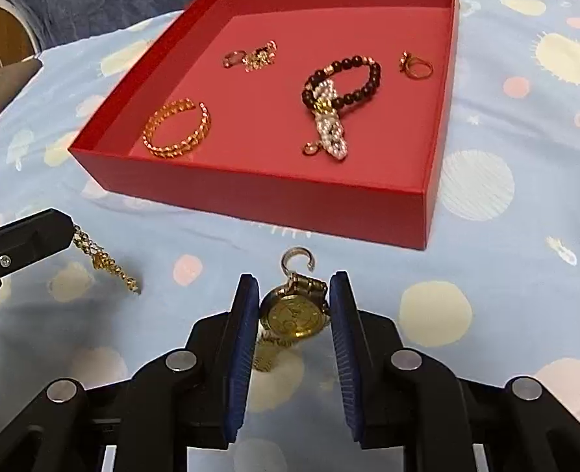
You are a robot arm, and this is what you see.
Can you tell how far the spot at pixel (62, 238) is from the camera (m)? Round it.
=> Around 0.16 m
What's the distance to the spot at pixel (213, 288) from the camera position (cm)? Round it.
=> Around 22 cm
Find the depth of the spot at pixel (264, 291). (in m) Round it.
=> Around 0.21 m
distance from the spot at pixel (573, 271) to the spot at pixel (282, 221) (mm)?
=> Around 157 mm
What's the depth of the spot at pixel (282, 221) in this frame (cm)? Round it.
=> Around 22 cm
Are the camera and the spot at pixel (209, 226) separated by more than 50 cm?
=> Nope
